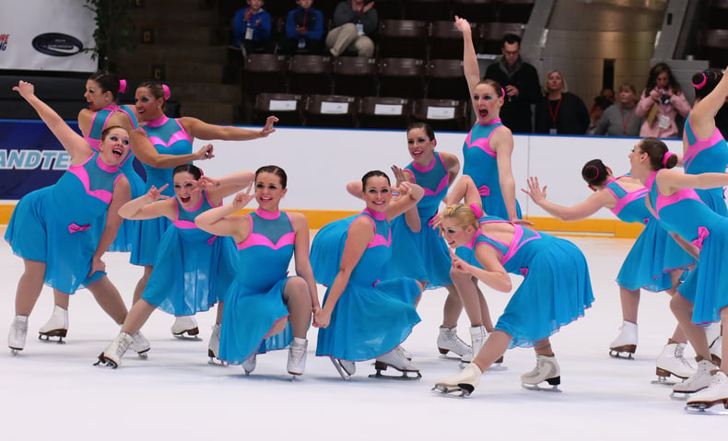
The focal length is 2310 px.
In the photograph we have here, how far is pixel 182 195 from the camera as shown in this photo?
11.4m

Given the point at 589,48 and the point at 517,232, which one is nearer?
the point at 517,232

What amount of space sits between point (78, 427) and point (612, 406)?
2464 mm

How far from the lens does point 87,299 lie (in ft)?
51.2

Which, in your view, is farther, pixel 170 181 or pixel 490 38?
pixel 490 38

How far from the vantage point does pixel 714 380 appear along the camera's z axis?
962cm

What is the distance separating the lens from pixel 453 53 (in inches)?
1094

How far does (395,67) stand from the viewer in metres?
26.5

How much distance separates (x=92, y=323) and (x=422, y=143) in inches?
113

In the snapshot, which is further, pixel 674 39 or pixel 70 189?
pixel 674 39

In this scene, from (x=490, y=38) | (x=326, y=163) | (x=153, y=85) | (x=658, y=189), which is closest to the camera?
(x=658, y=189)

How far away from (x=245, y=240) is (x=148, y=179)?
2.18 m

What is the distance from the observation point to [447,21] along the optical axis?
28.2 m

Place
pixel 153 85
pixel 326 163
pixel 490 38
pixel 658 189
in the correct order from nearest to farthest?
pixel 658 189 → pixel 153 85 → pixel 326 163 → pixel 490 38

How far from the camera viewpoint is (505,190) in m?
11.7

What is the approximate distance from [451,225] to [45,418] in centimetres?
208

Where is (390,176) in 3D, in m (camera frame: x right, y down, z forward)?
(0.26, -0.43, 22.55)

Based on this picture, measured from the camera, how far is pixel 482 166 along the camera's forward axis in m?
12.3

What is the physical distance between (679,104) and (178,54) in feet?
27.6

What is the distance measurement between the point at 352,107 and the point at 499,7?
4.22 meters

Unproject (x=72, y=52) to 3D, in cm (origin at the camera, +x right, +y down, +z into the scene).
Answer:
(-329, -189, 2614)

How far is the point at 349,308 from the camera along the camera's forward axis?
10734 millimetres

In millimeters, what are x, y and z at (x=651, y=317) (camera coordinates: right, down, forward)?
(1844, 620, 14820)
